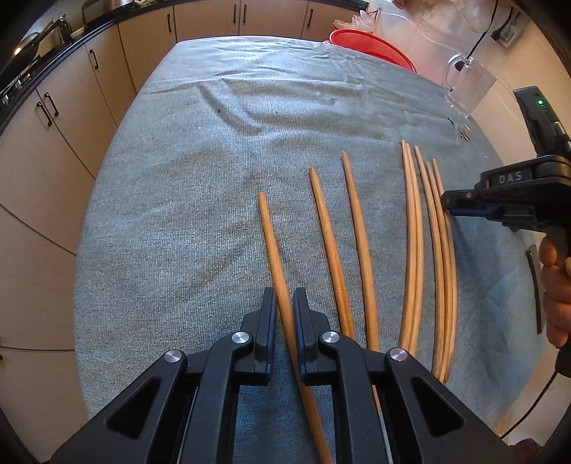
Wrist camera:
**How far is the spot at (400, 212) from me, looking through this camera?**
0.168 m

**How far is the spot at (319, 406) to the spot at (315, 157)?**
0.184 m

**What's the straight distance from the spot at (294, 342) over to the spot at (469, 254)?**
0.201 m

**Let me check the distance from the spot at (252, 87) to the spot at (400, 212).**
0.203 m

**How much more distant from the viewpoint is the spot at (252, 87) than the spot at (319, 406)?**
0.099 m

